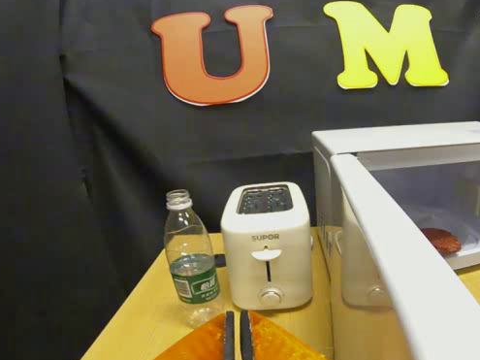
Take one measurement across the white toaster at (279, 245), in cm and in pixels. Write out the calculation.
Actual size ~ 12.1 cm
Opposite edges: (225, 252), (313, 242)
Size in pixels = sqrt((313 - 225)**2 + (252 - 242)**2) = 89 px
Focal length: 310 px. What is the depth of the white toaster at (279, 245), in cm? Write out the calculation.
Distance = focal length * actual size / size in pixels = 310 * 12.1 / 89 = 42.1 cm
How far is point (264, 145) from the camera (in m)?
0.80
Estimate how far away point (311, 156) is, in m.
0.80
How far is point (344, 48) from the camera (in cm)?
75.9
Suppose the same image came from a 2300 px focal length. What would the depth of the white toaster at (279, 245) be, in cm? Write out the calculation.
Distance = focal length * actual size / size in pixels = 2300 * 12.1 / 89 = 312.7 cm
